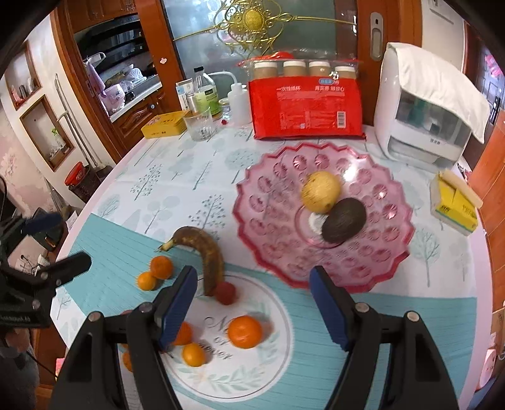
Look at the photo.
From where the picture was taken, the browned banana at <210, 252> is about 27.8 cm away.
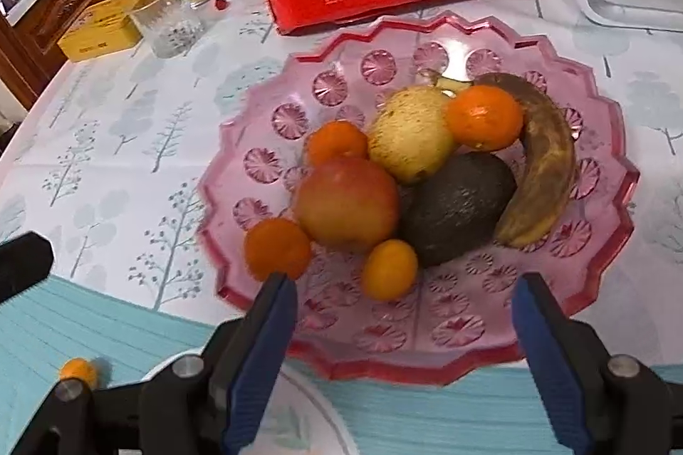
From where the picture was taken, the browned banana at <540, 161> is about 25.0 cm away.
